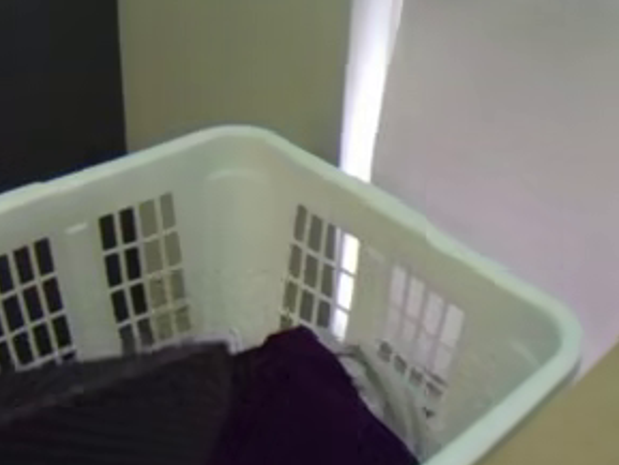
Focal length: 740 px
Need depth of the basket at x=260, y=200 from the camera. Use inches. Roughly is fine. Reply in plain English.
Its depth is about 28 inches.
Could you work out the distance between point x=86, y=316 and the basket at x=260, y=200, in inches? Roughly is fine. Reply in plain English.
About 8 inches.
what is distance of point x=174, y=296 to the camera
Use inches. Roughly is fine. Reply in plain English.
I'd say 29 inches.
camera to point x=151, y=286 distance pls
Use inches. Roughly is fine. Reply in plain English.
About 28 inches.
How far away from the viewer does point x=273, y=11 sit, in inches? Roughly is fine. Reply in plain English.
The depth is 35 inches.
